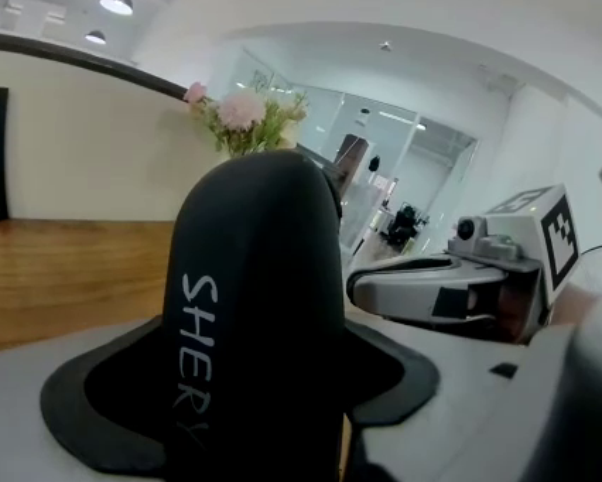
Between pixel column 385, row 269 and pixel column 82, row 190, the one closer to the camera is pixel column 385, row 269.
Measured from the camera, the closer of pixel column 255, row 20 and pixel column 318, row 108 is pixel column 255, row 20.
Pixel column 267, row 71 lies at roughly 3.01m from the camera.
With pixel column 380, row 31 set to zero depth, pixel column 308, row 82 sits at 2.06m.
Going straight from pixel column 380, row 31 to pixel column 308, row 82 covers 2.45m.
